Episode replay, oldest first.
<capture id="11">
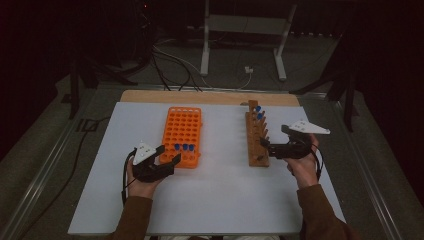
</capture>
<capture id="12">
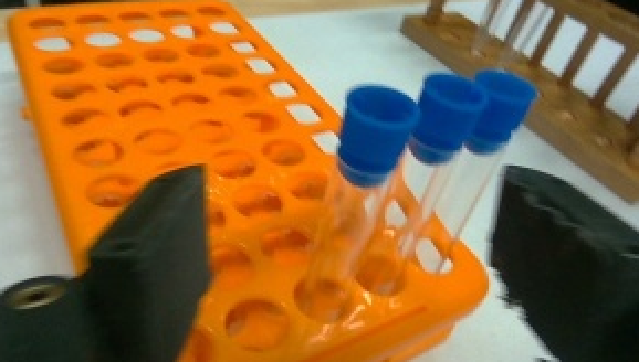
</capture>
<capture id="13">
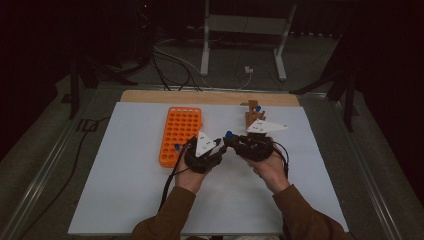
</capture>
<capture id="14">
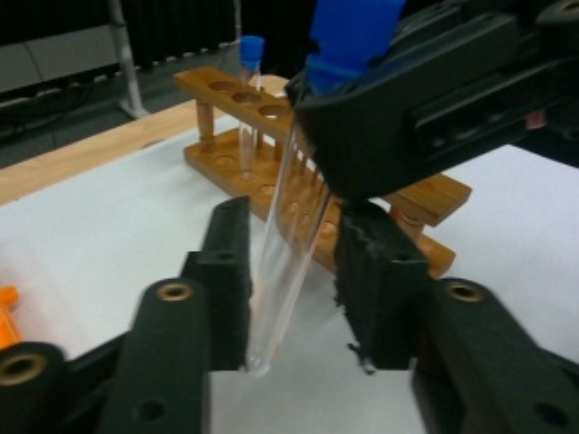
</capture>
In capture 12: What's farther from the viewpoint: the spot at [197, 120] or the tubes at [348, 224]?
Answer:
spot at [197, 120]
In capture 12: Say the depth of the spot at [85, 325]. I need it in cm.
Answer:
6.1
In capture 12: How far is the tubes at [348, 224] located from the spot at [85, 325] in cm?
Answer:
7.2
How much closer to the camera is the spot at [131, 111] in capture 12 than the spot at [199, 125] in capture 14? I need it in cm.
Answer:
14.0
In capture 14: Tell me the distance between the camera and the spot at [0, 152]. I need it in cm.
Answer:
149.6
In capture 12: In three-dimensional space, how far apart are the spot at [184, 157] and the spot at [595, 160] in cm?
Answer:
26.2
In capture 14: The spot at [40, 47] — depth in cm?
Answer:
139.2
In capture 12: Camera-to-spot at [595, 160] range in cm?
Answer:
31.1
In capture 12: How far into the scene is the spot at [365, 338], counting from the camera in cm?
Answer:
14.1
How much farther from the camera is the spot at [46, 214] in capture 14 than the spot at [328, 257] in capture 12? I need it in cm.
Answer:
17.4
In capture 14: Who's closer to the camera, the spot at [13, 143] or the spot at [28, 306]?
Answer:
spot at [28, 306]
